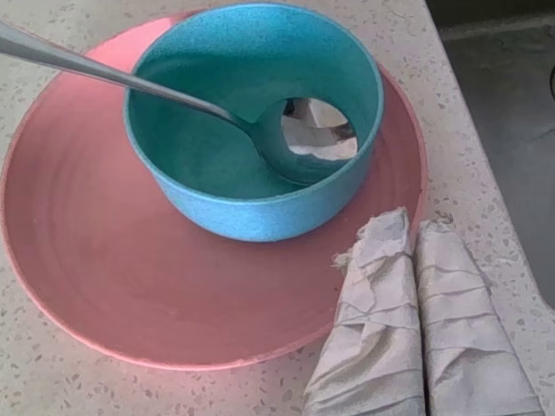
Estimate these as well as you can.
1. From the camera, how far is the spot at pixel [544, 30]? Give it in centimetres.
~65.7 cm
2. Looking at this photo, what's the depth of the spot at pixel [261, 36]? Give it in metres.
~0.305 m
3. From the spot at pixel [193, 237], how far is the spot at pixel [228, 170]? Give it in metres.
~0.038 m
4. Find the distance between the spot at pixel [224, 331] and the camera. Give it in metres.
~0.258 m
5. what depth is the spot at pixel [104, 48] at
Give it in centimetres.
~32.7 cm
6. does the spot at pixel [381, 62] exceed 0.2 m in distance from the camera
yes
